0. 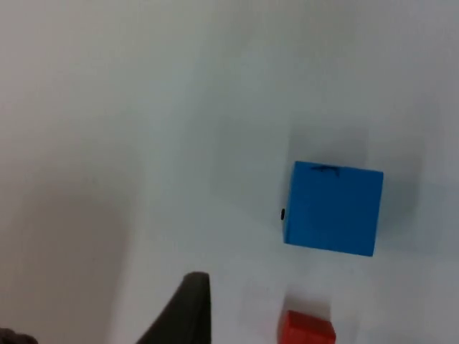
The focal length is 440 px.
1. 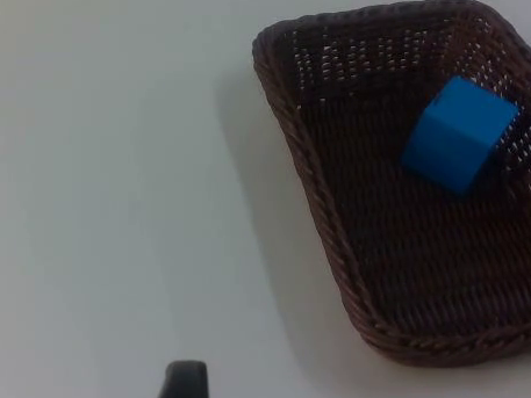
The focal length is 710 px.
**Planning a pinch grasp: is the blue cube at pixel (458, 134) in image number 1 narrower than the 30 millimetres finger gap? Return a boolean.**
false

